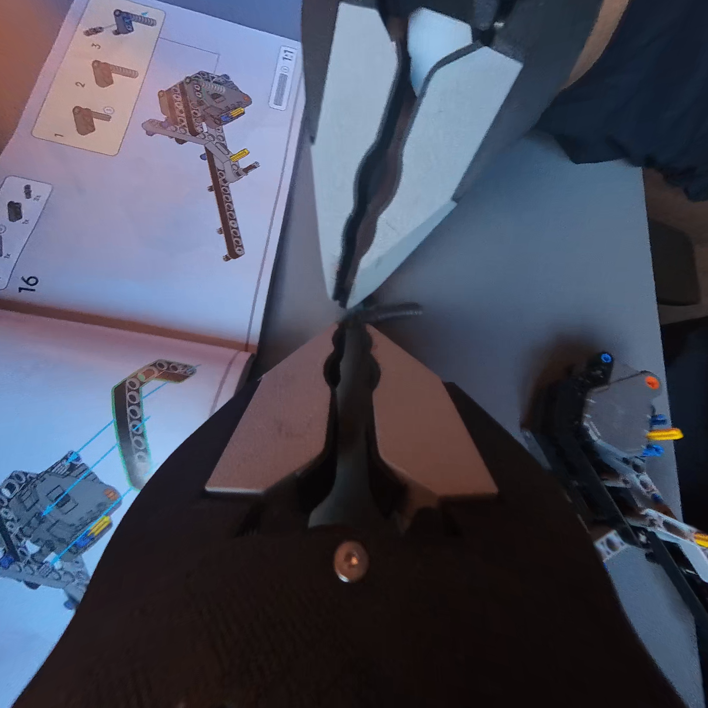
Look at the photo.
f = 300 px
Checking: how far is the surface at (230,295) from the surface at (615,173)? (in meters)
0.288 meters
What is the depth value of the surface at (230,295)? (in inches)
5.6 inches
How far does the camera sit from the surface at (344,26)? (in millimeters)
99 millimeters
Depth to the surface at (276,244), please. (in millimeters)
155 millimeters
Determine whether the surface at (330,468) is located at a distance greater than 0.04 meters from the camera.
yes
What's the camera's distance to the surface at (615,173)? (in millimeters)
222 millimeters
